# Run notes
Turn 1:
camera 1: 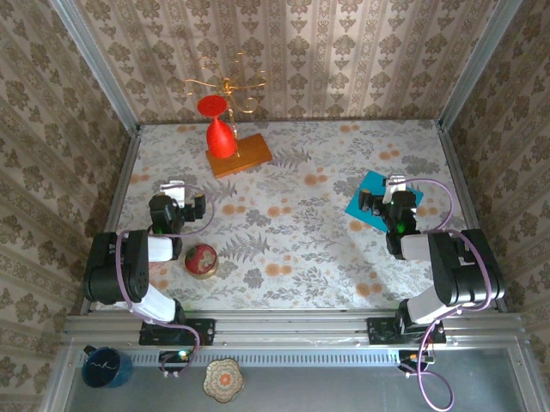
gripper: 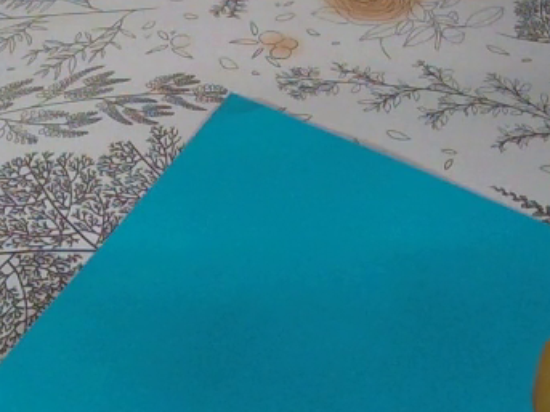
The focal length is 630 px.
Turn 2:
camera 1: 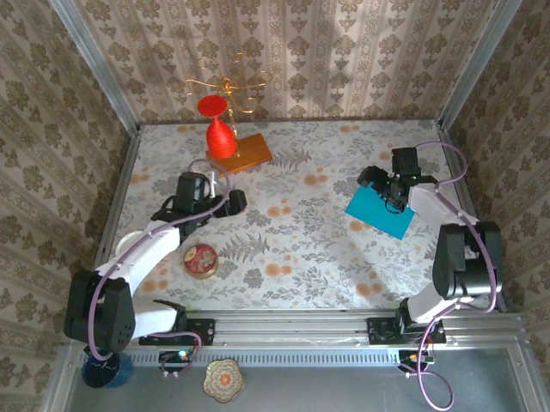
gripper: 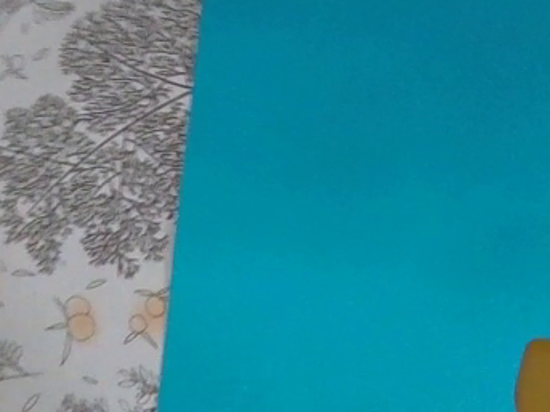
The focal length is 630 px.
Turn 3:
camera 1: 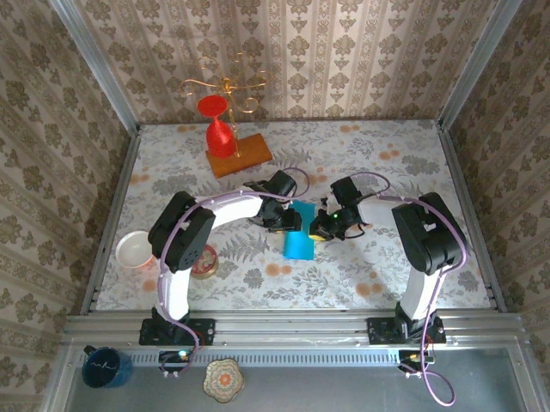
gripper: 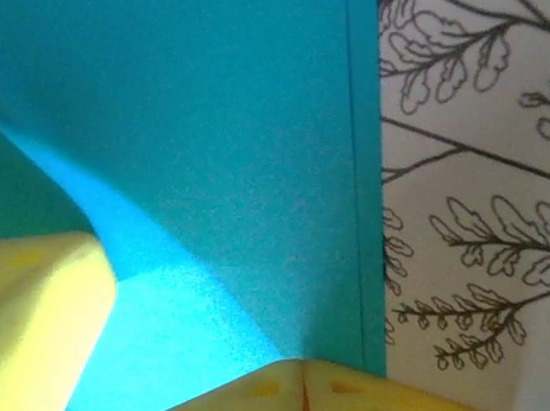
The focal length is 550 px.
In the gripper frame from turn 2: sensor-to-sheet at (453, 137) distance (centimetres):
16.1
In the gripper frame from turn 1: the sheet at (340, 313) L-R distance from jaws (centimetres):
right by 3.5
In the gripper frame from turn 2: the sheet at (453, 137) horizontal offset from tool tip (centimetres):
right by 6.0
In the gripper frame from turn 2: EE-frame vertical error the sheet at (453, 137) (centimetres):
up by 0.3
